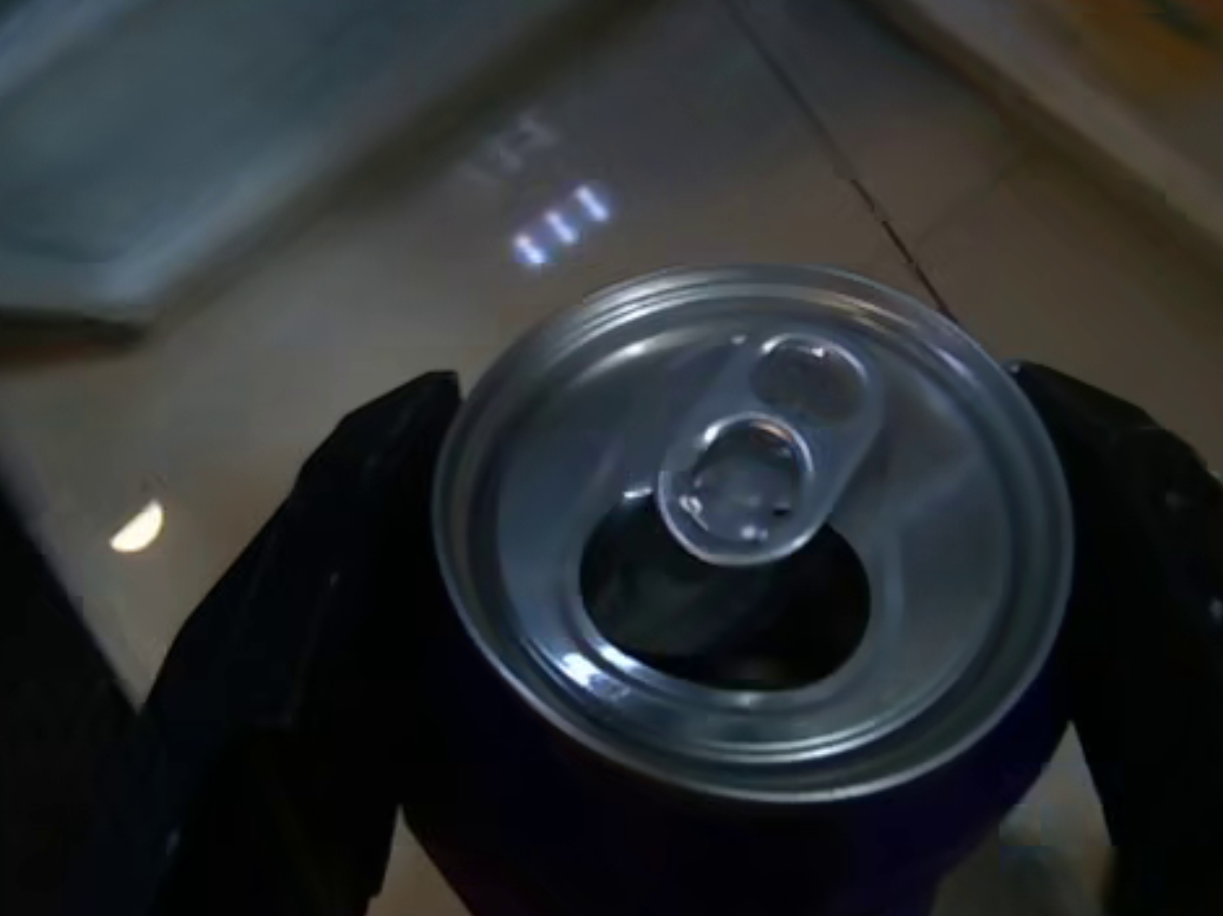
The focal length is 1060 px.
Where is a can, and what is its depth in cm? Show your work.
Pixel: (732, 719)
Endpoints: (448, 594), (1068, 594)
Size in pixels = 1068 - 448 = 620 px
Actual size ≈ 4.5 cm
Depth = focal length * actual size / size in pixels = 1060 * 4.5 / 620 = 7.7 cm
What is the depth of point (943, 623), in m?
0.077
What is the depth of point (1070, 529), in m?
0.080
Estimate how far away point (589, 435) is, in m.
0.089
